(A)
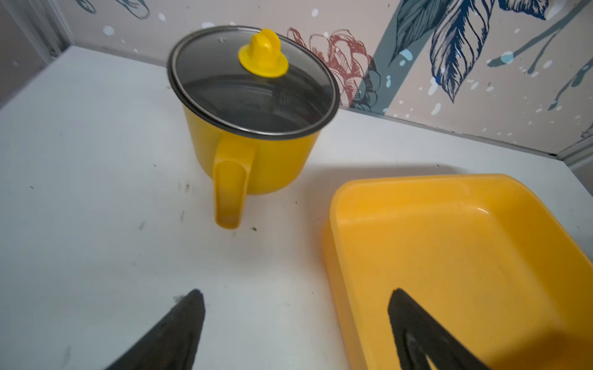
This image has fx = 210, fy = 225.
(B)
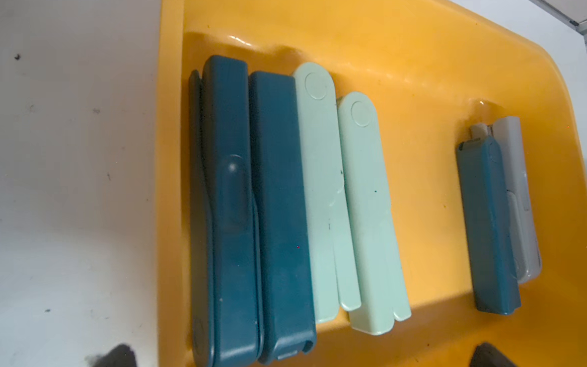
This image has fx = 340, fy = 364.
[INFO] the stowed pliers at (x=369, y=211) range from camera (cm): 21.1
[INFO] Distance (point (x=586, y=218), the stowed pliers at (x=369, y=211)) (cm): 21.9
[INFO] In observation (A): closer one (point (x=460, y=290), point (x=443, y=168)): point (x=460, y=290)
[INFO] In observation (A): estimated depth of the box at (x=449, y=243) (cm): 31.2
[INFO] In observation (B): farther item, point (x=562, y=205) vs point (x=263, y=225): point (x=562, y=205)
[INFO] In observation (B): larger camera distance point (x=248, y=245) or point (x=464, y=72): point (x=464, y=72)
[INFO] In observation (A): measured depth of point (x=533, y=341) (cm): 26.5
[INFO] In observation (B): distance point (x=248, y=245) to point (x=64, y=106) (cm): 10.7
